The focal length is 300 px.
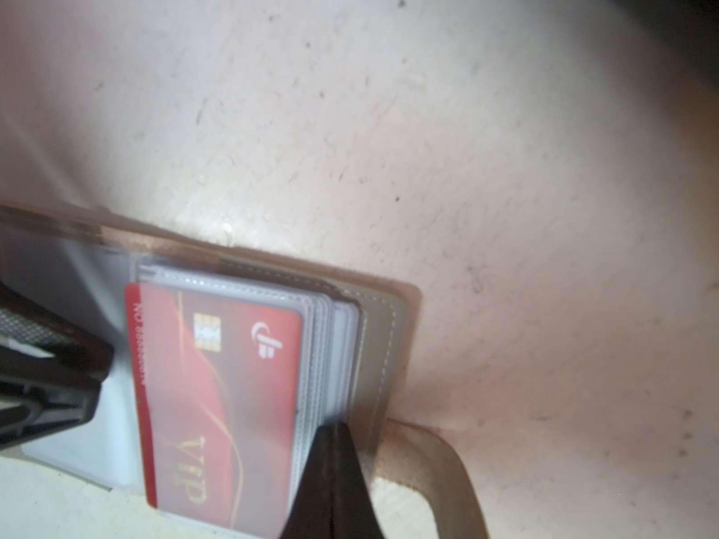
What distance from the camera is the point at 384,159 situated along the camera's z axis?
0.254ft

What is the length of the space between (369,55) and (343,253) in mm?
46

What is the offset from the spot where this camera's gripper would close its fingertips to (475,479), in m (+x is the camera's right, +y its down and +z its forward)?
(0.046, 0.013, 0.006)

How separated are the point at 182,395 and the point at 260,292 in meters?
0.043

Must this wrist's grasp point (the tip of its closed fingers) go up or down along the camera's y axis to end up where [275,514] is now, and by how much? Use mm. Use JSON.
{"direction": "down", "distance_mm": 30}

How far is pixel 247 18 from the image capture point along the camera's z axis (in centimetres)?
7.2

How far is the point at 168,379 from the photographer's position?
9.0 centimetres

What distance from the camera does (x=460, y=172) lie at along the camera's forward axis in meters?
0.076

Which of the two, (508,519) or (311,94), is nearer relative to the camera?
(311,94)

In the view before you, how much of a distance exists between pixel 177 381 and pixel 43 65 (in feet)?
0.320

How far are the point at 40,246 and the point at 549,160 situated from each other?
0.155 metres

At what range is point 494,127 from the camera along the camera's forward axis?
0.073 m

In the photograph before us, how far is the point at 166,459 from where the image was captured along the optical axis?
100mm

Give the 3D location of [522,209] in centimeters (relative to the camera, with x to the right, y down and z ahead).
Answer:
(3.9, -1.4, 7.7)

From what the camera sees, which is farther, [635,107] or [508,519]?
[508,519]

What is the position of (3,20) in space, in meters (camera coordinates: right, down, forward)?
(-0.105, -0.069, 0.080)

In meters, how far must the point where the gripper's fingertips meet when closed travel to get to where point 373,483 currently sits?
0.027

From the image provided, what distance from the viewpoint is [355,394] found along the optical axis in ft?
0.298

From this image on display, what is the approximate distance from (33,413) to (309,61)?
4.69 inches

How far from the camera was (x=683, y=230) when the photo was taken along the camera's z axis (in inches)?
2.96

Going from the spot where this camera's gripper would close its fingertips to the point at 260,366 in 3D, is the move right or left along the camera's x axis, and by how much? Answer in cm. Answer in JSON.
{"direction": "left", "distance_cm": 2.1}

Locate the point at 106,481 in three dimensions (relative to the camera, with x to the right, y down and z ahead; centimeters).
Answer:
(-10.4, 8.1, 11.5)

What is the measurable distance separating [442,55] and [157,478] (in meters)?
0.151

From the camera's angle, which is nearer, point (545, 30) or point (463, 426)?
point (545, 30)

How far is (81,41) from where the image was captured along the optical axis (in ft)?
0.257
